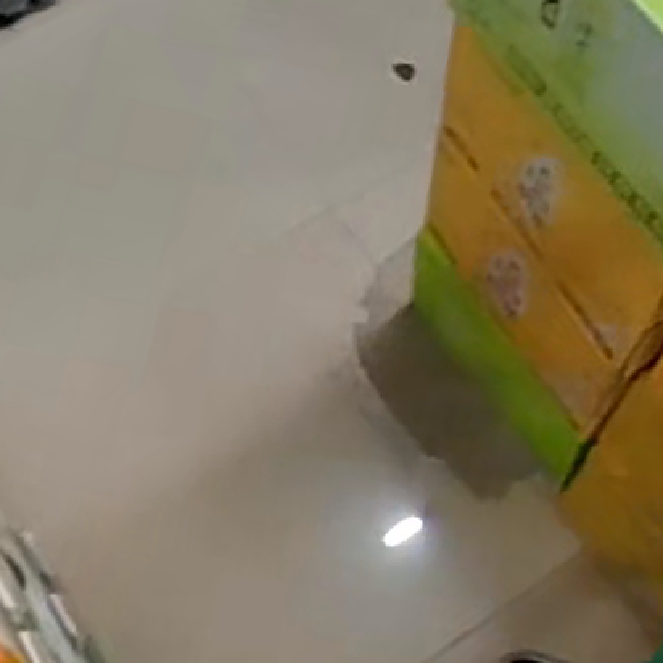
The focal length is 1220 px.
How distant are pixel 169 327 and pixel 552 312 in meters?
0.87

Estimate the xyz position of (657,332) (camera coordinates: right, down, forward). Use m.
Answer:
(0.305, 0.001, 1.138)

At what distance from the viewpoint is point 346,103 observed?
2136mm

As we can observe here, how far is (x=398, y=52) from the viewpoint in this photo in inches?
84.00

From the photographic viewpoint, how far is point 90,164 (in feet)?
6.90

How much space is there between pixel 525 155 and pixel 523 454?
554 mm

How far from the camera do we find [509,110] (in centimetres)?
120.0

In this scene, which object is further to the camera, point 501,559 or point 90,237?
point 90,237

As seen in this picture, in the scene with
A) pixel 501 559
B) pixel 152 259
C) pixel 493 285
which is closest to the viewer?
pixel 493 285

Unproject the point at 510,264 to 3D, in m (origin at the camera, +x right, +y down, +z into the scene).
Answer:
(0.199, -0.074, 1.346)

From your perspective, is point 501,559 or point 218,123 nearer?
point 501,559

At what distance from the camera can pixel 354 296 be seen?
1783 millimetres

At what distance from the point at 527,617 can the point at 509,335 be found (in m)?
0.38

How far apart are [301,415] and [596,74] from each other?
0.92m

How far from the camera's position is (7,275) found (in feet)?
6.53

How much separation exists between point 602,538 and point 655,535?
0.474 feet

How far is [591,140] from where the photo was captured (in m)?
1.01

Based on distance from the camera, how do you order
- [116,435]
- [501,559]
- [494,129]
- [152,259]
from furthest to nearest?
[152,259] → [116,435] → [501,559] → [494,129]

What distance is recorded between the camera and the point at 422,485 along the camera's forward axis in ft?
5.72

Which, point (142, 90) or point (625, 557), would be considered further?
point (142, 90)

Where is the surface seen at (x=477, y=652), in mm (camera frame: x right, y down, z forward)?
(186, 407, 1583)

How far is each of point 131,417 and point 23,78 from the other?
0.62m

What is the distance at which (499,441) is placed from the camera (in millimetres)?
1653
